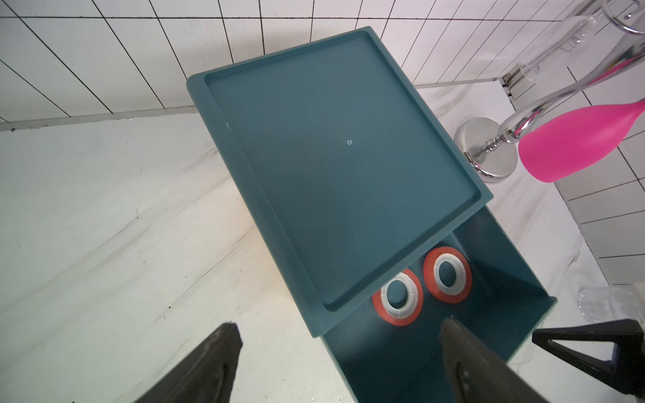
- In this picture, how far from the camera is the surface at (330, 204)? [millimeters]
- Around 171mm.
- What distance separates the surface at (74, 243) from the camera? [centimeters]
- Around 31.0cm.
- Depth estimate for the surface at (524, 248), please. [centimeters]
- Around 46.7cm.
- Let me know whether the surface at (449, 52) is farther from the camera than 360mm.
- Yes.
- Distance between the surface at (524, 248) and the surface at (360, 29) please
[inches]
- Around 19.9in.
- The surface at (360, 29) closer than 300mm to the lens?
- Yes.
